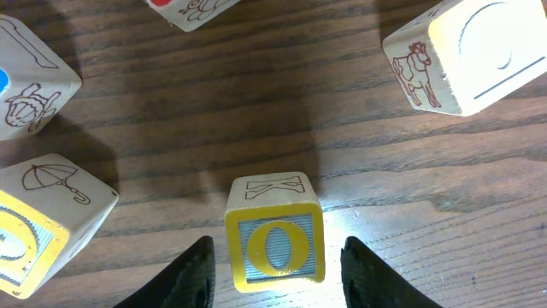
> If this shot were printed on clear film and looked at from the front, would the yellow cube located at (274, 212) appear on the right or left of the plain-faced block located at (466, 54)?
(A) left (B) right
A
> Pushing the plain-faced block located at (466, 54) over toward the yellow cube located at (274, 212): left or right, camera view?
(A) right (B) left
B
